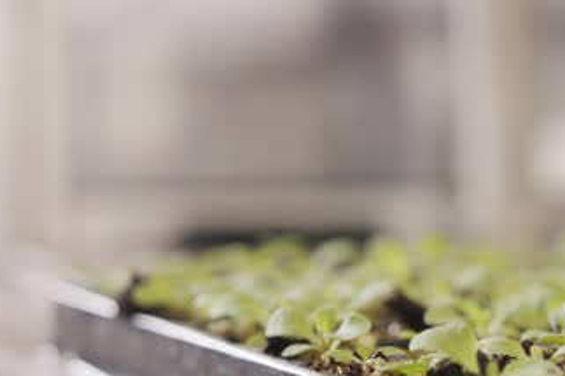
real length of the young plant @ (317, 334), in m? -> 0.030
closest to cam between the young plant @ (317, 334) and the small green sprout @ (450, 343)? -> small green sprout
